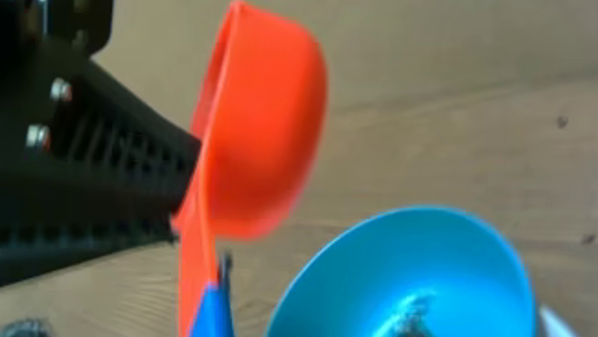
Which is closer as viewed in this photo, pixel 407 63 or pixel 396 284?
pixel 396 284

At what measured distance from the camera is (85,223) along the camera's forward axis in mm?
151

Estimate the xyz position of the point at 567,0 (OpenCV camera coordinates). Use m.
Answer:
(0.197, -0.125, 0.463)

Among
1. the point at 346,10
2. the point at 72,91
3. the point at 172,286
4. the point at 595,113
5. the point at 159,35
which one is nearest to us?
the point at 72,91

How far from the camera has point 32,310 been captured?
34.35 inches

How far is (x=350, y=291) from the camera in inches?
16.02

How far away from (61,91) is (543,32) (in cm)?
43.3

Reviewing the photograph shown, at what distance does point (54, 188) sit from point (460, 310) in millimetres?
293

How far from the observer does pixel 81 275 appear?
845mm

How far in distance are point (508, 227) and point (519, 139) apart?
0.088m

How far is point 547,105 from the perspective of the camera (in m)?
0.511

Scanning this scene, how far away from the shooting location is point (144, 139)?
0.558 ft

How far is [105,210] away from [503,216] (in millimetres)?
372

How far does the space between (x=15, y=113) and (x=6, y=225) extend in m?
0.029

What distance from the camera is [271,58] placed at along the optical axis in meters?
0.138

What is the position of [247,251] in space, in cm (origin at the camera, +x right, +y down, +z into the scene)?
(-5.6, 8.7, 63.3)

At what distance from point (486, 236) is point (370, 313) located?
0.114 meters

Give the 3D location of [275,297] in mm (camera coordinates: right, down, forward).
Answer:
(-24, 118, 560)

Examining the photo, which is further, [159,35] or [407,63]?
[159,35]

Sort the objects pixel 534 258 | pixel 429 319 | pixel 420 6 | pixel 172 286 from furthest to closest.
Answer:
pixel 172 286, pixel 420 6, pixel 534 258, pixel 429 319

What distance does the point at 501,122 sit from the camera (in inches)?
20.88

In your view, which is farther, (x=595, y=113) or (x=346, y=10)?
(x=346, y=10)

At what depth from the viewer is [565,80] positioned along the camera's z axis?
51.7 cm
